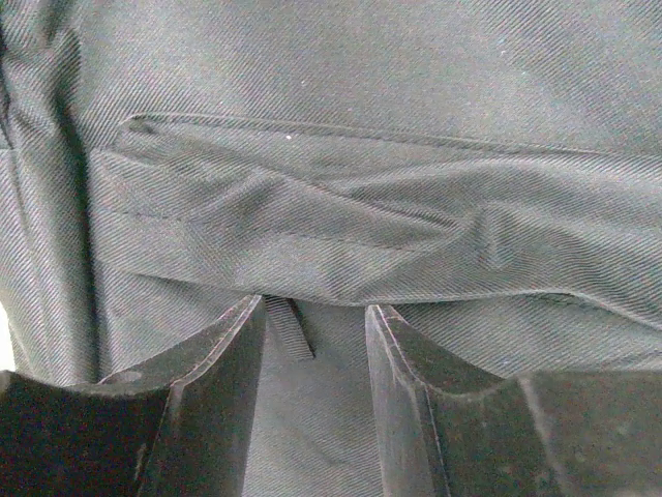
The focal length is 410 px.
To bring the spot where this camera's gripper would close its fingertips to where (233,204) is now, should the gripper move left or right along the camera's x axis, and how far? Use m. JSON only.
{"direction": "left", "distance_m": 0.028}

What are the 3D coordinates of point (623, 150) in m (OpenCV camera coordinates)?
(0.096, -0.034, 0.133)

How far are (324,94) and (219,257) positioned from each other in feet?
0.218

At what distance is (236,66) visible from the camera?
137 millimetres

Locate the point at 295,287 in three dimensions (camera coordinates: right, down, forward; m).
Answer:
(-0.013, 0.012, 0.141)

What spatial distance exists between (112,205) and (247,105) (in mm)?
60

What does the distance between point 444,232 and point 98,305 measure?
5.22 inches

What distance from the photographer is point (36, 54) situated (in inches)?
5.11

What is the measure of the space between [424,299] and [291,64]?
92 millimetres

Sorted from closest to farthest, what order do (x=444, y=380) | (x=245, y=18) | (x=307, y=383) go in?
(x=444, y=380) < (x=245, y=18) < (x=307, y=383)

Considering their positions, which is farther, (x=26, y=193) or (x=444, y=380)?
(x=26, y=193)

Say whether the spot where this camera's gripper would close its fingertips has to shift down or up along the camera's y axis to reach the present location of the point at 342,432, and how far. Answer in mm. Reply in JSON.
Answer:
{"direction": "down", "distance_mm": 52}

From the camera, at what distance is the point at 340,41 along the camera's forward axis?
133mm

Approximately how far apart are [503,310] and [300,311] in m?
0.073

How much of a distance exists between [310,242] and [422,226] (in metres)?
0.039

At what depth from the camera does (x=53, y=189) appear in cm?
13.7

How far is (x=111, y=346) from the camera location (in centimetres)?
15.7

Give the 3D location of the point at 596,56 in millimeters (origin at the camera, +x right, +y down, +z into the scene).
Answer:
(83, -62, 126)

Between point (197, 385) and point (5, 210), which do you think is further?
point (5, 210)

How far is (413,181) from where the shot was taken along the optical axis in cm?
13.6

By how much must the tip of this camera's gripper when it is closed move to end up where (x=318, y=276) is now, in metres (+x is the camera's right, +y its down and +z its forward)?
(0.001, -0.011, -0.009)

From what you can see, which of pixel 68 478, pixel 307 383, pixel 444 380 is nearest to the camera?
pixel 68 478

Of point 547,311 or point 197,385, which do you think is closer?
point 197,385

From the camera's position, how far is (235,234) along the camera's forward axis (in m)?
0.142

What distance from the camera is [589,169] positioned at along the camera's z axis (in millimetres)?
131

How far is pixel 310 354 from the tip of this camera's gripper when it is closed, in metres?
0.020

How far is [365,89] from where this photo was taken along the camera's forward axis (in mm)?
136
